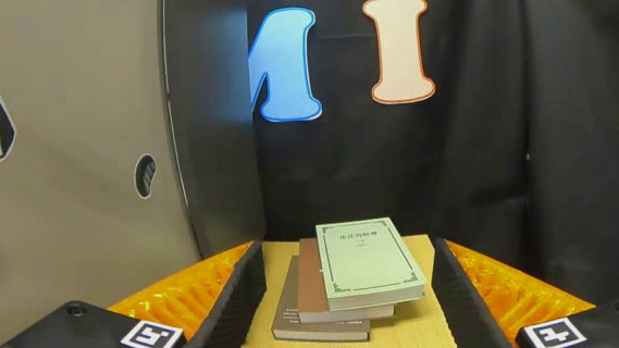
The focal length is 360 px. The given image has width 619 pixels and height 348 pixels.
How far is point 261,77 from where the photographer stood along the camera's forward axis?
80.2 centimetres

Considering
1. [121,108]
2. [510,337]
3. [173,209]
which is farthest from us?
[173,209]

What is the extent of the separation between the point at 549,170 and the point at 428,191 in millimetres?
358

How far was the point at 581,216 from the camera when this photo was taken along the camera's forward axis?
0.58 meters

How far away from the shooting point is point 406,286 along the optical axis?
506 millimetres

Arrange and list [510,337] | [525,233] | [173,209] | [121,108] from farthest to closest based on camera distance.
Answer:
[525,233]
[173,209]
[121,108]
[510,337]

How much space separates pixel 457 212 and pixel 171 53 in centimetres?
88.1

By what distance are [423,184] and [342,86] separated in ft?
1.26

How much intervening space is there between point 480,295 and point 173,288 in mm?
101

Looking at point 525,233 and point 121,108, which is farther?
point 525,233

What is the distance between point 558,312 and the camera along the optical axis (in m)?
0.08

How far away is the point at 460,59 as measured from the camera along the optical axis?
2.596ft

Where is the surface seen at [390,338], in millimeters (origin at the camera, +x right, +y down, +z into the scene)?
(121, 319, 509)

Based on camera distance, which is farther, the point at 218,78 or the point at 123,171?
the point at 218,78

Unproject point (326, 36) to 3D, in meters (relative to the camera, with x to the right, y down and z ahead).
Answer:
(0.039, -0.380, 0.783)

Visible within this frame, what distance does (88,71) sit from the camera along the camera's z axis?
216mm

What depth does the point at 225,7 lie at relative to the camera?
1.533 feet

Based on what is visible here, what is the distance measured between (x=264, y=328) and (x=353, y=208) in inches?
18.95

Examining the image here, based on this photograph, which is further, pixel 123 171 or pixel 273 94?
pixel 273 94

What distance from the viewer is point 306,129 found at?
34.04 inches

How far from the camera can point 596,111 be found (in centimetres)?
51.5

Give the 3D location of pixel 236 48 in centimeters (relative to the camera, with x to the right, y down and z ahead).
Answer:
(-13.1, -24.0, 55.1)

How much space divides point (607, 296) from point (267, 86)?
983 millimetres
